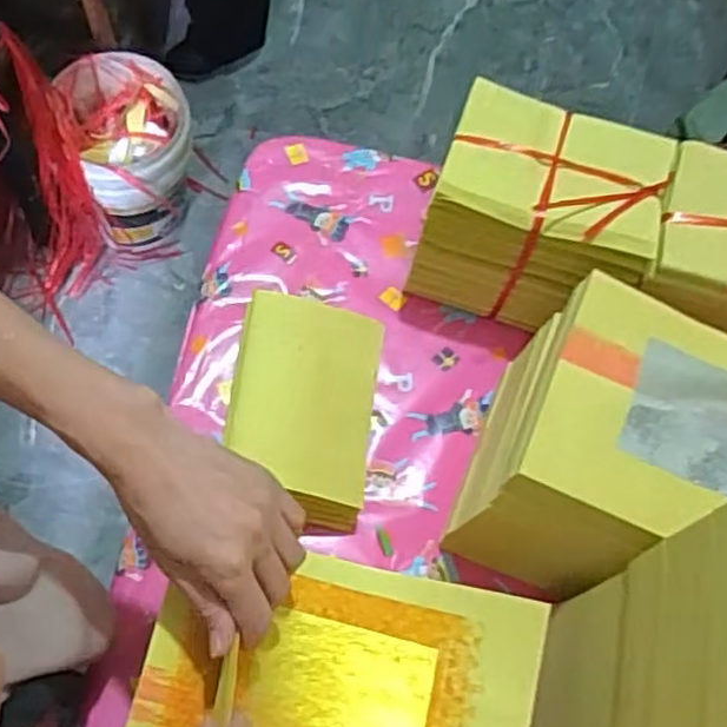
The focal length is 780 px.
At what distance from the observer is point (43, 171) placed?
129.9cm

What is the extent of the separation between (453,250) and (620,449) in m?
0.210

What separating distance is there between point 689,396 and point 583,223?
0.483 ft

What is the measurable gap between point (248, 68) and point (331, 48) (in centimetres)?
19.7

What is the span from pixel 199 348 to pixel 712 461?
39.8 cm

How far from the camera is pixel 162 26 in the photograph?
1.699 metres

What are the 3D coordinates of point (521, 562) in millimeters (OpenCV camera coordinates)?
(114, 148, 586)

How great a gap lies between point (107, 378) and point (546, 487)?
0.914 ft

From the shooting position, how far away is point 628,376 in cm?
54.4

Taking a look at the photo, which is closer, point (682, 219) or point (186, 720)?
point (186, 720)

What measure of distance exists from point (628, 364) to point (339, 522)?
238mm

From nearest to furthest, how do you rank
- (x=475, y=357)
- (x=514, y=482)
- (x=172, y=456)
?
1. (x=172, y=456)
2. (x=514, y=482)
3. (x=475, y=357)

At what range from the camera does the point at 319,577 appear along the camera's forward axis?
18.91 inches

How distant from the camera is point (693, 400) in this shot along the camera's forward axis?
0.543m

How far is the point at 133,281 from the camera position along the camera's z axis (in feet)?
4.895

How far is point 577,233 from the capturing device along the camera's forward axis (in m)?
0.600

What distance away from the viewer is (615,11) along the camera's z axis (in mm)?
1830

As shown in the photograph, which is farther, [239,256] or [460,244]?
[239,256]

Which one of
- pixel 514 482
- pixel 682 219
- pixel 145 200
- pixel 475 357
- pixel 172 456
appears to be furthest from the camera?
pixel 145 200

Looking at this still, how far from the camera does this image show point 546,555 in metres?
0.565

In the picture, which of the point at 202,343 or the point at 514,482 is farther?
the point at 202,343

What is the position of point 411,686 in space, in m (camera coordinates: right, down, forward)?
(0.028, 0.195, 0.462)

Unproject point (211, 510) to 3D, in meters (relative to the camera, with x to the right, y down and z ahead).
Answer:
(-0.079, 0.076, 0.391)
